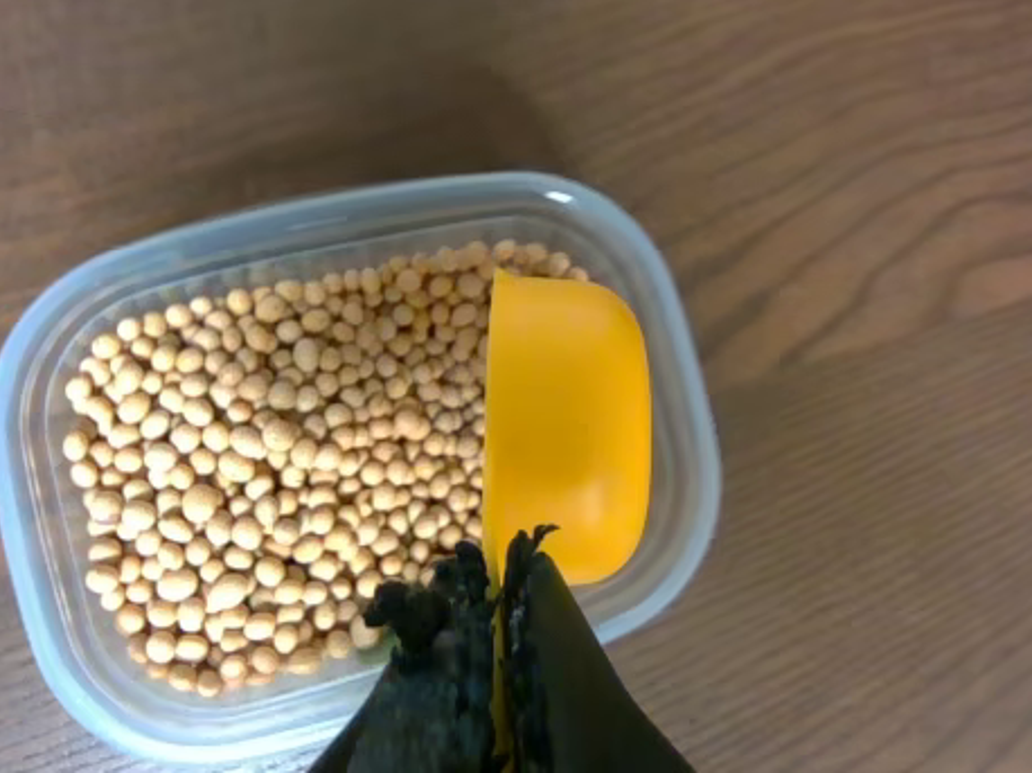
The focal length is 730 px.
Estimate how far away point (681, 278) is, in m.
0.264
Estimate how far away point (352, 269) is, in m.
0.191
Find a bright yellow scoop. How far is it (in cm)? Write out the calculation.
Position in the image: (568, 381)
Edges: (487, 426), (650, 431)
Size in pixels = √((650 - 487)² + (431 - 426)²) = 163 px
True size ≈ 2.9 cm
Depth = focal length · true size / size in pixels = 730 · 2.9 / 163 = 13.0 cm
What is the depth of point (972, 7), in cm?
30.3
